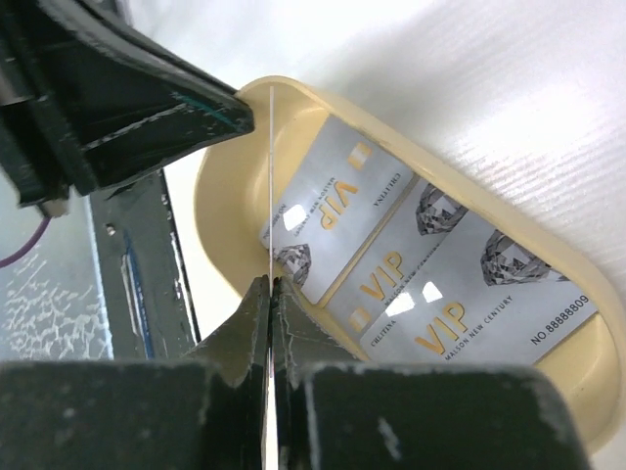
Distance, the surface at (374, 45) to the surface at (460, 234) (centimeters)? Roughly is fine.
Roughly 11 cm.
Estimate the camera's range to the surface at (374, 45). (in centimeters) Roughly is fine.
23 cm or so.
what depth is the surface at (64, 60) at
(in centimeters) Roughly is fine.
I'd estimate 15 cm.
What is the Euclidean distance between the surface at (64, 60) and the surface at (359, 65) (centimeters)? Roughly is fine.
I'd say 15 cm.
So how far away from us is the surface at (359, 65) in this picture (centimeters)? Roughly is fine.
The depth is 23 cm.
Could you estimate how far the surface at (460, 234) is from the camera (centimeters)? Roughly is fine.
Around 18 cm.
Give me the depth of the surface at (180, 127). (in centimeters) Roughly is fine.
That's 19 cm.
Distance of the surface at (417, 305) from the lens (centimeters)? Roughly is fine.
19 cm or so.
